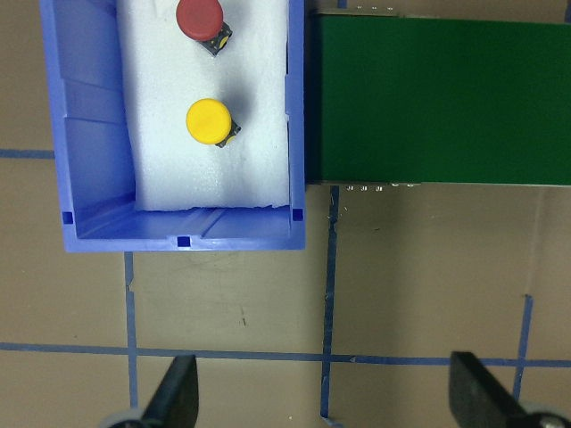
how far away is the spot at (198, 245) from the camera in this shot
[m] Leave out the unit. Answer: 0.346
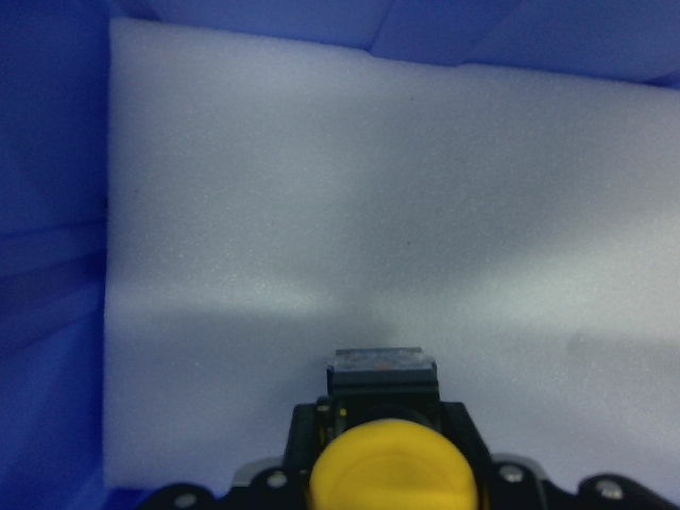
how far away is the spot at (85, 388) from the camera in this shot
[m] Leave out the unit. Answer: 0.176
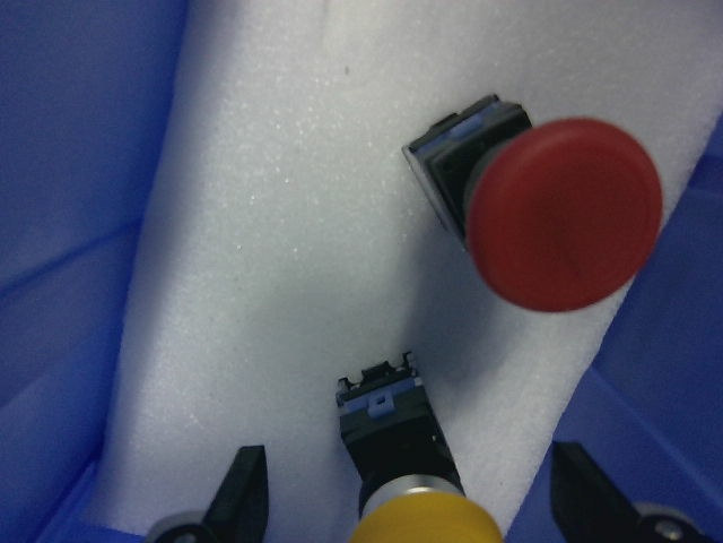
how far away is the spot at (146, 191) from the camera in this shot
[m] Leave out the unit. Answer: 0.171
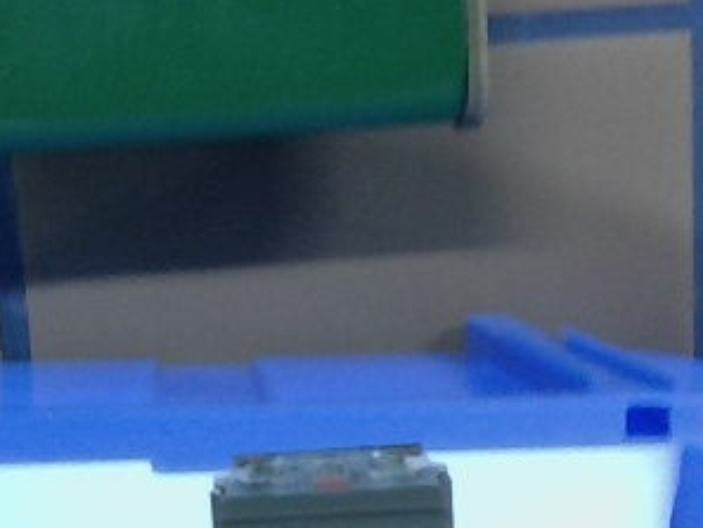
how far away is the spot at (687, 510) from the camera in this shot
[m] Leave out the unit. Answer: 0.362
